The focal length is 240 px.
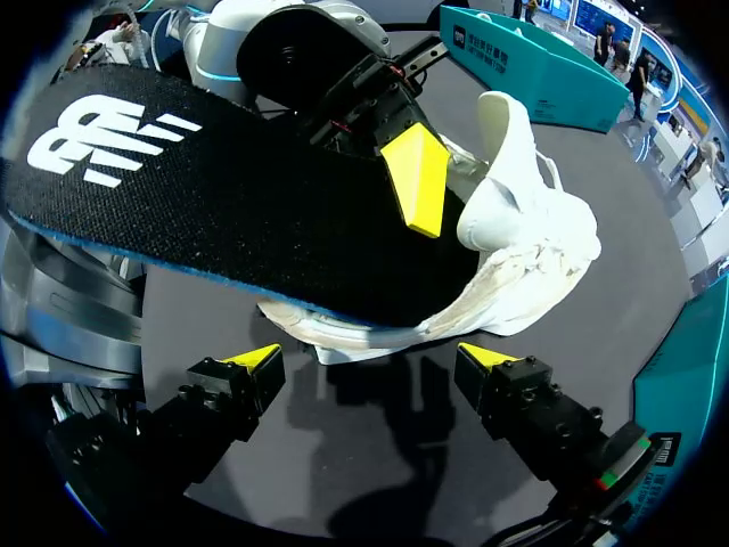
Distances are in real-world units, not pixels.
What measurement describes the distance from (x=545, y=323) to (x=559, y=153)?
0.875 ft

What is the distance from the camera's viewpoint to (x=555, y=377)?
15.5 centimetres

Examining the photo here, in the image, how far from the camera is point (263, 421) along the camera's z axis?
169 millimetres

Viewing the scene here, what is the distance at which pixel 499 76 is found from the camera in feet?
0.927

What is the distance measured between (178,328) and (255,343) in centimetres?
11.9

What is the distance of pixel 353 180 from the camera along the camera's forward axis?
3.26 inches

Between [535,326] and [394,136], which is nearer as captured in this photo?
[394,136]

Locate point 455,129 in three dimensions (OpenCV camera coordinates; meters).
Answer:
(0.116, -0.182, 0.280)

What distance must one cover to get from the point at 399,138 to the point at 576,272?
170mm

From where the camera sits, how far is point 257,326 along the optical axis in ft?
0.671

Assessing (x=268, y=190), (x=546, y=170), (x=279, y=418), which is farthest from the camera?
(x=546, y=170)

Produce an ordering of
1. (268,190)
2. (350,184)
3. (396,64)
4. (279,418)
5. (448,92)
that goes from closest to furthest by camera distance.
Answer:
(268,190) → (350,184) → (396,64) → (279,418) → (448,92)

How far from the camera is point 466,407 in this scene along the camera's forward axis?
0.160 metres

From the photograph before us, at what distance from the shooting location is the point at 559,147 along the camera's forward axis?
0.847ft

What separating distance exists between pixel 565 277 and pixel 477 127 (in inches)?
9.77

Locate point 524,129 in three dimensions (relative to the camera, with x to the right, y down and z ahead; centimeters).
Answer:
(7.1, -6.1, 8.1)

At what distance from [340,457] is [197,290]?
23.0cm

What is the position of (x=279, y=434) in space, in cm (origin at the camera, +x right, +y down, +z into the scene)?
(-8.0, 15.3, 16.3)

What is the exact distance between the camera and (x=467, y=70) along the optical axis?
1.200 feet

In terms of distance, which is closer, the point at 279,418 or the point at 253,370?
the point at 253,370

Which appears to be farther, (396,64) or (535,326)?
(535,326)

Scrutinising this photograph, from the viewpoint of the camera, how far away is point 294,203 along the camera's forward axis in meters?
0.066

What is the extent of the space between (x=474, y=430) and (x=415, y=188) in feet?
0.631
